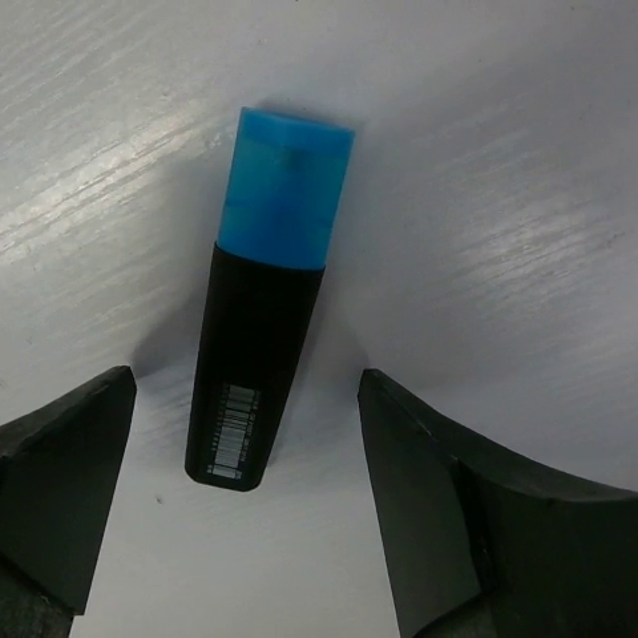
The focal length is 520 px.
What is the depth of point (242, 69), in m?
0.119
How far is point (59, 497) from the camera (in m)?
0.102
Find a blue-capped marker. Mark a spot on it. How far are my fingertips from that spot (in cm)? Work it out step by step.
Where the fingertips would meet: at (243, 382), depth ≈ 14.9 cm
Blue-capped marker: at (289, 162), depth ≈ 11.3 cm
Forward = object depth − fingertip depth = 11.3 − 14.9 = -3.6 cm
Right of the fingertips ≈ 1.1 cm
Down from the fingertips ≈ -5.2 cm
Straight-line distance = √(forward² + right² + down²) = √((-3.6)² + 1.1² + (-5.2)²) = 6.4 cm
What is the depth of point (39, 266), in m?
0.141
